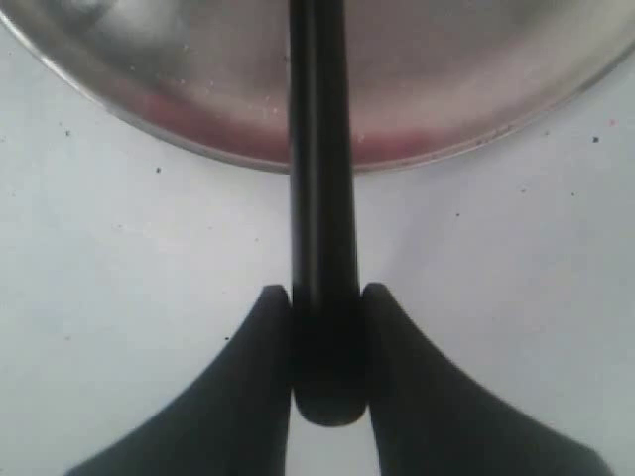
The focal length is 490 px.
Of the spot at pixel [100, 319] and the spot at pixel [307, 149], the one nearer the lens is the spot at pixel [307, 149].
Comparing the spot at pixel [423, 284] with the spot at pixel [409, 351], the nearer to the camera is the spot at pixel [409, 351].
The spot at pixel [427, 146] appears at a camera distance of 172 millimeters.
